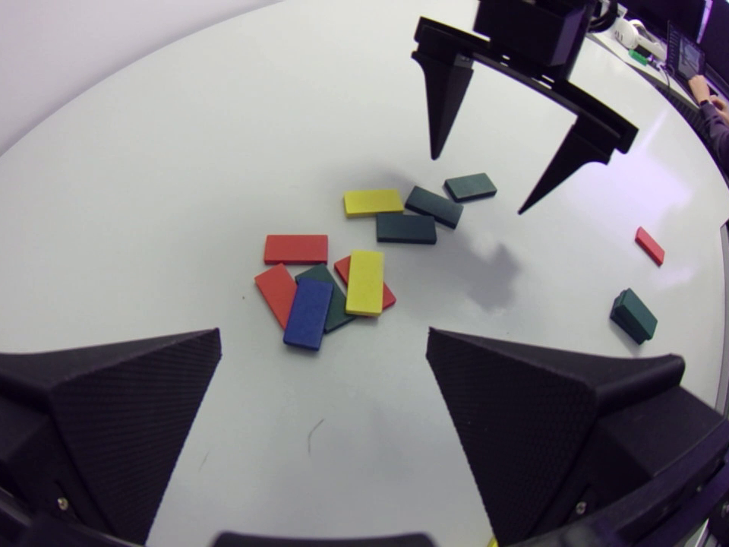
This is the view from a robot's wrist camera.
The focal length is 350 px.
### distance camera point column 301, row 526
~146 millimetres.

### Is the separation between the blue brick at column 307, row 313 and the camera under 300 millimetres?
Yes.

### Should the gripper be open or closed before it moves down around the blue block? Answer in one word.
Open

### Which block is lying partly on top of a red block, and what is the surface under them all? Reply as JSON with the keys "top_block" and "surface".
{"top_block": "yellow block", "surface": "white table"}

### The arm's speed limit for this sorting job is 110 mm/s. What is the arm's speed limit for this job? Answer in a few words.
110 mm/s

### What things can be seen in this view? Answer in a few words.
Coloured blocks, white table, black grippers, person's arm

